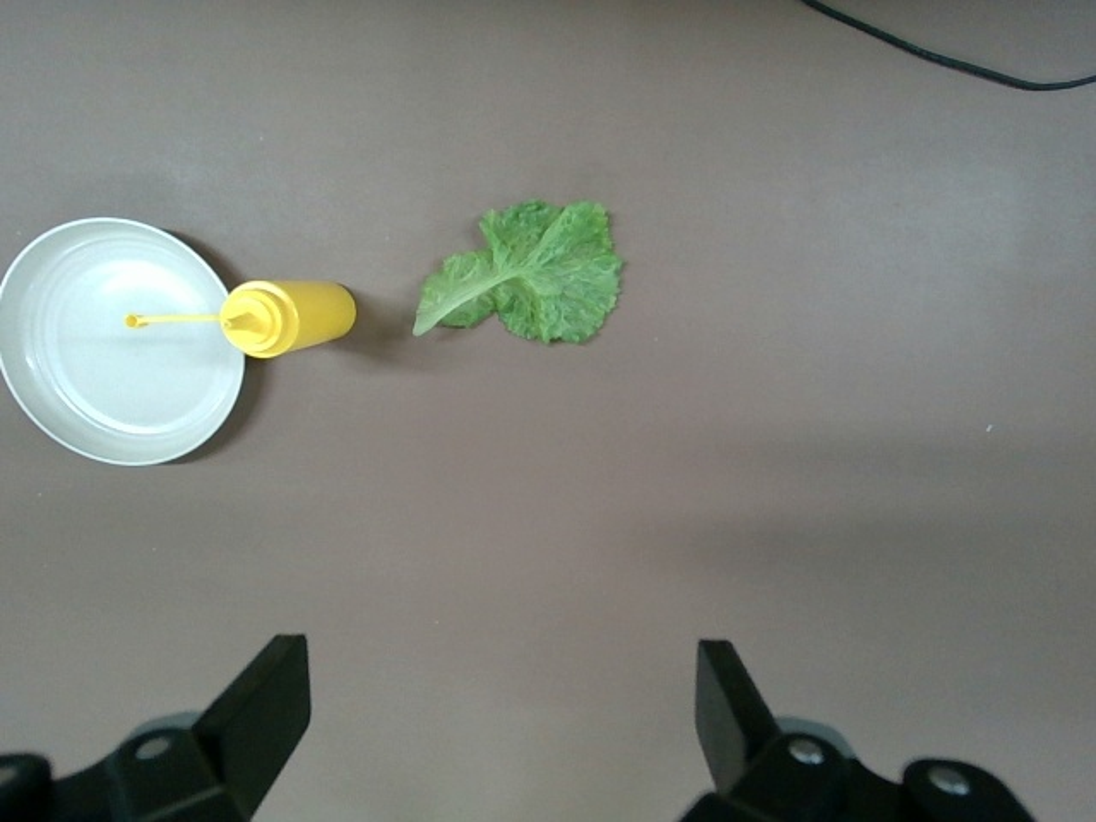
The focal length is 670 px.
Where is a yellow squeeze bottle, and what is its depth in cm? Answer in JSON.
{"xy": [293, 315], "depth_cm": 41.4}
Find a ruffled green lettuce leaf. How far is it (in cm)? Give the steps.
Pixel: (533, 276)
Endpoints: (441, 264), (621, 275)
Apparent span = sqrt((621 - 441)^2 + (275 - 264)^2) = 180 px
Real span: about 14.3 cm
Depth = focal length * real span / apparent span = 670 * 14.3 / 180 = 53.2 cm
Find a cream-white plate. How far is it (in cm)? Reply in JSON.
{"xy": [120, 339], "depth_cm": 54.5}
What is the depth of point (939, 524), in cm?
57.6
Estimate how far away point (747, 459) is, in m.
0.567
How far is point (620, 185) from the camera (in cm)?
52.9
